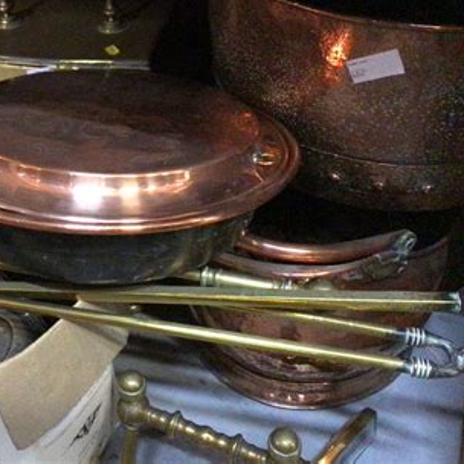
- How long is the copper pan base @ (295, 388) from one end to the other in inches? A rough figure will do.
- 7 in.
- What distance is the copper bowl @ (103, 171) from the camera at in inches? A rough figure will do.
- 32 in.
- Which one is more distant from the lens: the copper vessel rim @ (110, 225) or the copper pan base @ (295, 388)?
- The copper pan base.
